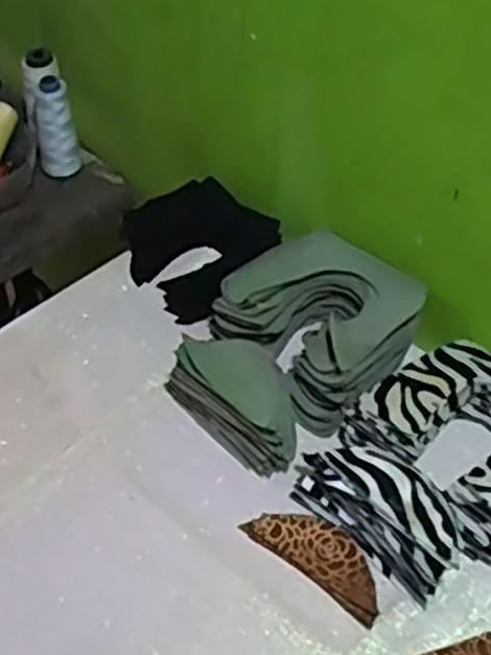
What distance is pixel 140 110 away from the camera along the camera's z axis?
95.2 cm

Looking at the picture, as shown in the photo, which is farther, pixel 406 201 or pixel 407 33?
pixel 406 201

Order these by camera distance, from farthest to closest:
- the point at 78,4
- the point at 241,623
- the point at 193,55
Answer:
1. the point at 78,4
2. the point at 193,55
3. the point at 241,623

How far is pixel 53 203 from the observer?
90.4cm

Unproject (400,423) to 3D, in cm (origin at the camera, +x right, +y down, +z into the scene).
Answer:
(12.0, 7.6, 65.7)

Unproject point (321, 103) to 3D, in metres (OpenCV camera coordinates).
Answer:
(0.062, -0.191, 0.719)

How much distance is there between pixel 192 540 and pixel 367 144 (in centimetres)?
35.8

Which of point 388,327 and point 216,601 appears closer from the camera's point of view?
point 216,601

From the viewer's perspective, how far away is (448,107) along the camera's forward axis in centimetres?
63.2

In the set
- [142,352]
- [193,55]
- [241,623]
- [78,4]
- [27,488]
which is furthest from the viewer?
[78,4]

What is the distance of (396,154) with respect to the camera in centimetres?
68.8

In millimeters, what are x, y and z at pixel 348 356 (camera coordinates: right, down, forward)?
(83, 25, 687)

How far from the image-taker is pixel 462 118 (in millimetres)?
629

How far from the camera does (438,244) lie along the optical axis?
27.30 inches

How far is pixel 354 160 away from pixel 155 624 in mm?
418

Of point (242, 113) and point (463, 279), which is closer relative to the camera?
point (463, 279)

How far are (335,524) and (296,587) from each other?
2.40 inches

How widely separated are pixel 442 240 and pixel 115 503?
34.2cm

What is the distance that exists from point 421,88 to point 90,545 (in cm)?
43.8

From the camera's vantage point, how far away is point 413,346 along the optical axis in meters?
0.74

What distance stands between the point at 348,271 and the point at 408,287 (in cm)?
5.9

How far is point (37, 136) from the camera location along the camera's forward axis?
91.6 centimetres

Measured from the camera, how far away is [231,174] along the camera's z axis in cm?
86.6
